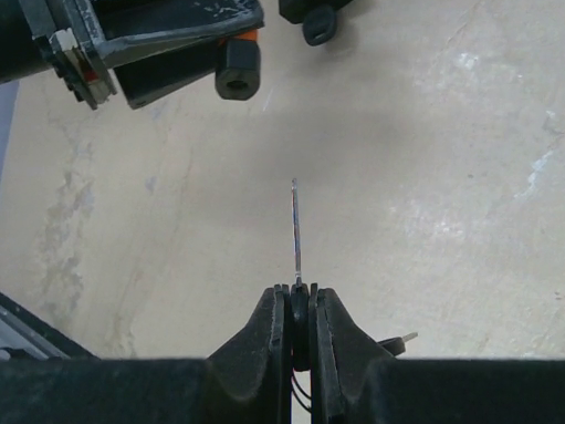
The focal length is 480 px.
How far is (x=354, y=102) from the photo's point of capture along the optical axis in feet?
1.067

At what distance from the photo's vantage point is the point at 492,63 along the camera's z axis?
0.268 meters

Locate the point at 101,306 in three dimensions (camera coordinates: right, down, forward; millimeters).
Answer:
(-182, 94, 495)

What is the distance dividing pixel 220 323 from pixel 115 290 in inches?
5.84

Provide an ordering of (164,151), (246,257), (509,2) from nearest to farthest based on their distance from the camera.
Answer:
(509,2) → (246,257) → (164,151)

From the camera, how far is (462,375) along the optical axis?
0.033 metres

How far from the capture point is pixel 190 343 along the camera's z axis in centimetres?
40.7

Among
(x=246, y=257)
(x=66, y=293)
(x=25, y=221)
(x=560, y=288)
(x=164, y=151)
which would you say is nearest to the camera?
(x=560, y=288)

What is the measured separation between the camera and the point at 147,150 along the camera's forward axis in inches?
18.50

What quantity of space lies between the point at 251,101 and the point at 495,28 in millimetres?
191

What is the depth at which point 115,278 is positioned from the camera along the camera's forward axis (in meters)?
0.483

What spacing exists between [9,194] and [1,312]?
0.154 metres

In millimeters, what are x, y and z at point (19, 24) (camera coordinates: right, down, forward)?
(-119, -85, 220)

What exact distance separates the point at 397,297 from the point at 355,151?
10.0 cm

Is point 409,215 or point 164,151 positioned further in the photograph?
point 164,151

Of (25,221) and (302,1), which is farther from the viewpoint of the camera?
(25,221)

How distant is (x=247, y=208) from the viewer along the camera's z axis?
14.95 inches

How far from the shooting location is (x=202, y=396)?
33 mm

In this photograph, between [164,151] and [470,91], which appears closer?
[470,91]

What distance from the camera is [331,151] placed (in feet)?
1.094

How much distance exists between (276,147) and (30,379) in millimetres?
336

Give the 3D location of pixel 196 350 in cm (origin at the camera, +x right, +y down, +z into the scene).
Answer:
(-7.0, 11.3, 40.2)

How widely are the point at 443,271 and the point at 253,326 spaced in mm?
200
